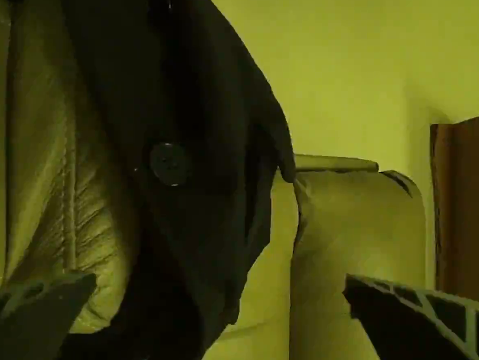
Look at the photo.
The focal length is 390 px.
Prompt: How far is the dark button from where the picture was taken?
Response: Its depth is about 176 mm.

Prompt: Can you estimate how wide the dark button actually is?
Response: Looks like 20 mm.

